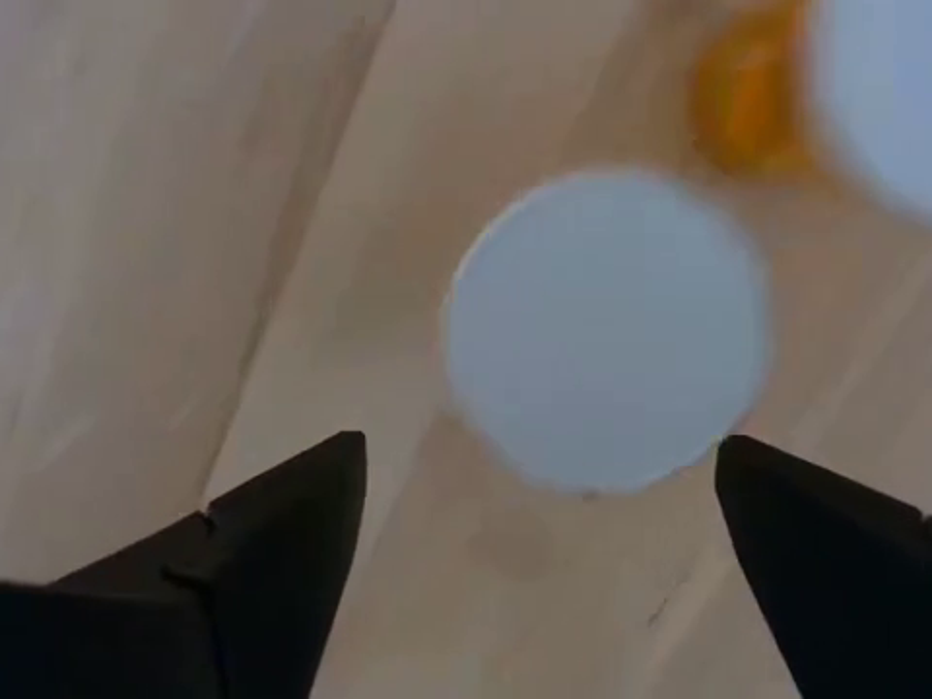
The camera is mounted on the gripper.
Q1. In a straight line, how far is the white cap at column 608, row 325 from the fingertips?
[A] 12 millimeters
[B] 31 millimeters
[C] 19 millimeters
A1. [B]

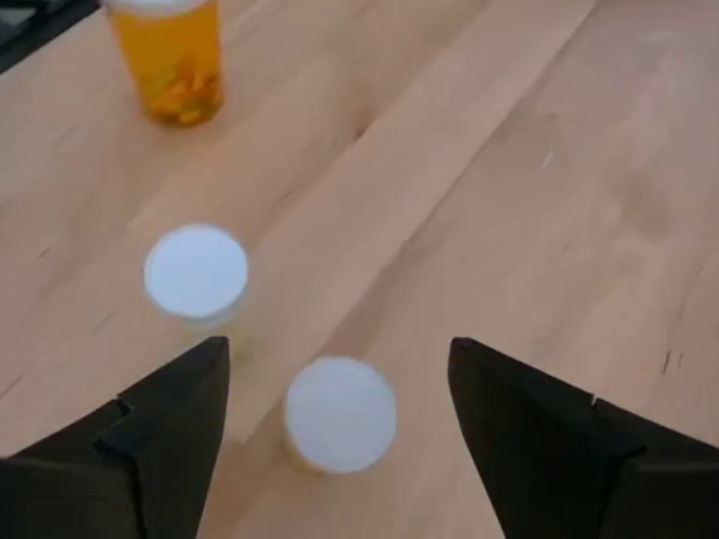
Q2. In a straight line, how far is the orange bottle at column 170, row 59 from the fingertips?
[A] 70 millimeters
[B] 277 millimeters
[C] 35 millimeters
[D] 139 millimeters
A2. [D]

